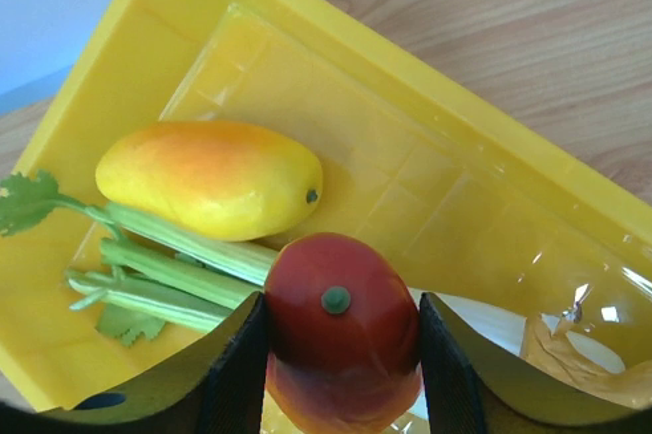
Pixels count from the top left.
Is the 20 mm opening of the gripper too small for the orange-yellow fruit at (227,179)? Format: JSON -> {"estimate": true}
Hey, the place where the yellow tray at (478,209) is: how would the orange-yellow fruit at (227,179) have to move to get there, in the camera's left/right, up/down and forward/back? (Unit: mm) Use signs: + is right and down and forward. Format: JSON -> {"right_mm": 121, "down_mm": 12, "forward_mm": 18}
